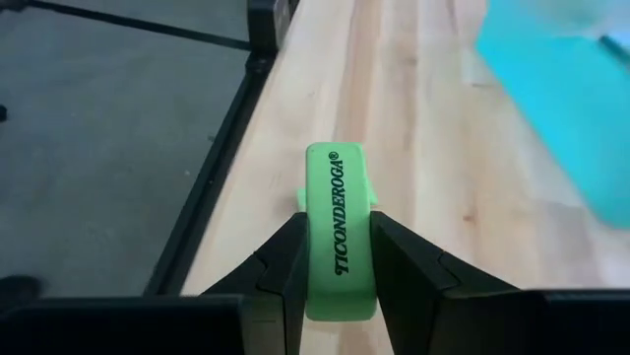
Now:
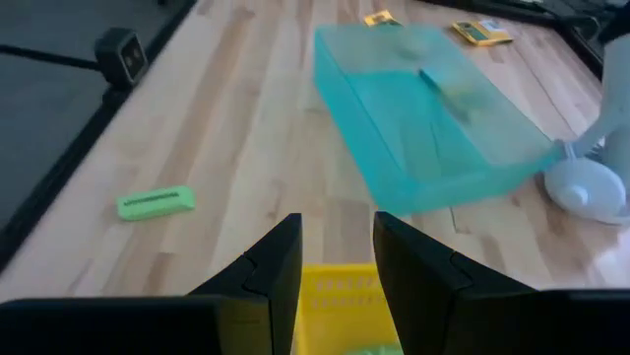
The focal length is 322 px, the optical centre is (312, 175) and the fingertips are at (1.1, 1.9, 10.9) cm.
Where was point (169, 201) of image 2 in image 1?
[349, 194]
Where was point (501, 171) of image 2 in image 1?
out of view
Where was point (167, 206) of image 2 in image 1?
[348, 200]
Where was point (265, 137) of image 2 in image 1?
[436, 118]
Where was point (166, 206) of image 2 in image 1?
[346, 200]
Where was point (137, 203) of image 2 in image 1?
[313, 194]
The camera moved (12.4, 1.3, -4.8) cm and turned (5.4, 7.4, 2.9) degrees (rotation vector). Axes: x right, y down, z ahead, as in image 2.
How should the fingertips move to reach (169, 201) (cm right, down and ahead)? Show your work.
Same point in image 1: (349, 194)
Lens distortion: small
With the camera's turn undone = (349, 194) rotated by (-5.4, -7.4, -2.9) degrees = (309, 224)
Parallax in x = 309 − 169 = 140 px
Pixels from centre = 309 − 312 = -3 px
Depth = (focal length × move right − pixels from centre × move ahead) ÷ parallax = (322 × 12.4 − (-3) × (-4.8)) ÷ 140 = (3992.8 − 14.4) ÷ 140 = 3978.4 ÷ 140 = 28.4 cm
Right of the camera = (x − centre x) × depth ÷ focal length = (169 − 312) × 28.4 ÷ 322 = -12.6 cm
Down from the camera = (y − centre y) × depth ÷ focal length = (201 − 175) × 28.4 ÷ 322 = 2.3 cm
Offset = (right, down, depth) − fingertips = (-12.6, 2.3, 28.4) − (1.1, 1.9, 10.9) = (-13.7, 0.4, 17.5) cm
Between the fingers? no
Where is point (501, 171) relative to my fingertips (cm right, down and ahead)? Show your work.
Same point in image 1: out of view, so can't triangulate
Depth by eye ≈ 29.4 cm
Right of the camera = (x − centre x) × depth ÷ focal length = (501 − 312) × 29.4 ÷ 322 = 17.3 cm
Down from the camera = (y − centre y) × depth ÷ focal length = (171 − 175) × 29.4 ÷ 322 = -0.4 cm
Offset = (right, down, depth) − fingertips = (17.3, -0.4, 29.4) − (1.1, 1.9, 10.9) = (16.2, -2.3, 18.5) cm
Between the fingers? no
